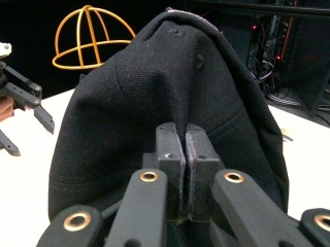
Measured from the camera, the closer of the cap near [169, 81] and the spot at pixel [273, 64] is the cap near [169, 81].
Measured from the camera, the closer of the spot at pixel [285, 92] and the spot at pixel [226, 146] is the spot at pixel [226, 146].
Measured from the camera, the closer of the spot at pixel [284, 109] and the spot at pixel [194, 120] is the spot at pixel [194, 120].
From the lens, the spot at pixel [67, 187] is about 4.6 inches away.
